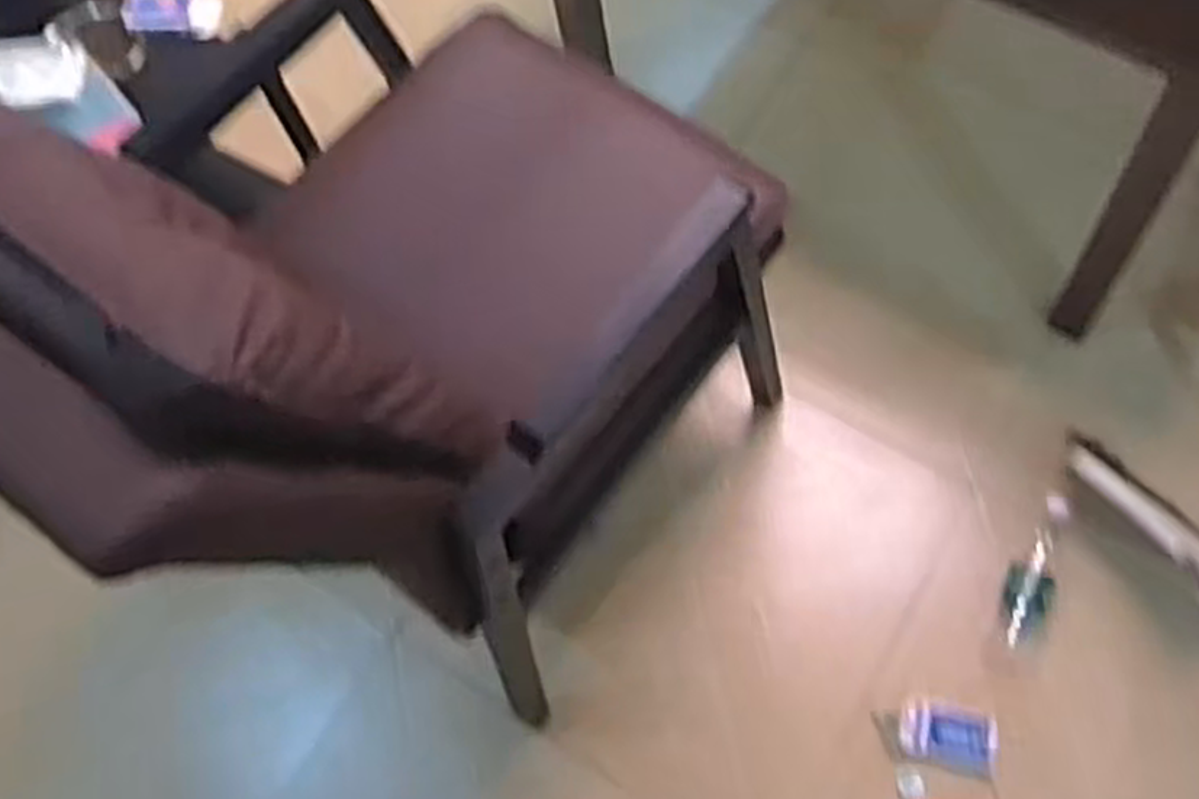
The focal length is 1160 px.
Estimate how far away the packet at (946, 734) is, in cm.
154.6
